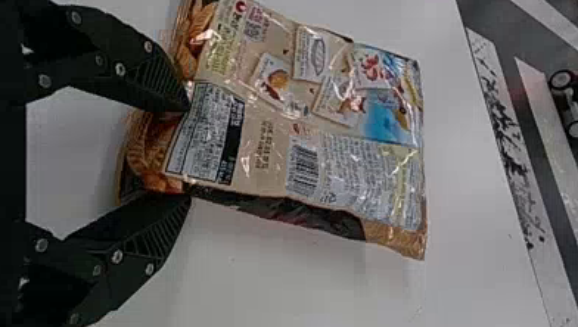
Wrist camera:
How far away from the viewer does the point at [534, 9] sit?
3.6 metres
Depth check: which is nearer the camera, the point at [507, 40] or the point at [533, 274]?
The point at [533, 274]
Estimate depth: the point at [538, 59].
3.1 metres
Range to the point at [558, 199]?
2.3 metres
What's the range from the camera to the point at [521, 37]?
3.0 metres
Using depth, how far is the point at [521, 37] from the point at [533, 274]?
3.5 metres
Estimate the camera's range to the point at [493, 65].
2.4 metres
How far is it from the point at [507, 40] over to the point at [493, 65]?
0.6 metres
